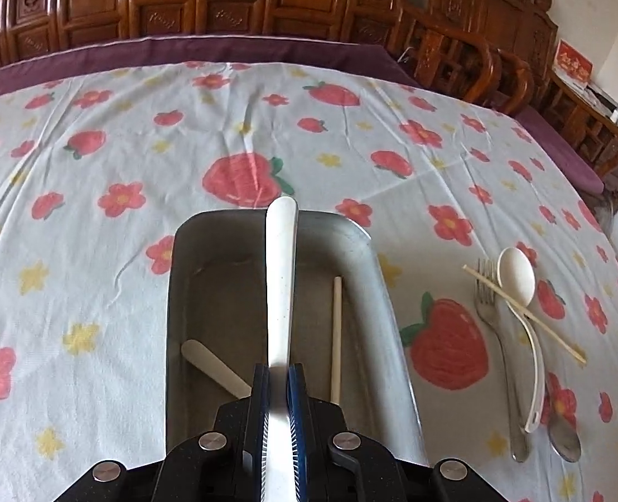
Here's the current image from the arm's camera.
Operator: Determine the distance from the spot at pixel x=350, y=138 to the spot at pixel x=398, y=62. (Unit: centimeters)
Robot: 80.9 cm
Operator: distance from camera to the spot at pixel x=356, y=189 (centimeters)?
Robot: 33.6 cm
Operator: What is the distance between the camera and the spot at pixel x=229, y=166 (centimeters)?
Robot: 32.1 cm
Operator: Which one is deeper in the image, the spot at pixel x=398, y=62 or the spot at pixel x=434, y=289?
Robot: the spot at pixel x=398, y=62
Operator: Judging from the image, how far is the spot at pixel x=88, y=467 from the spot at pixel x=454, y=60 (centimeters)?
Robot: 104.3 cm
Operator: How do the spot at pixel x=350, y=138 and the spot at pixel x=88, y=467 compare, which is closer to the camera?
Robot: the spot at pixel x=88, y=467
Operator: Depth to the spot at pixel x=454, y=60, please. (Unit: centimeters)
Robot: 76.6 cm
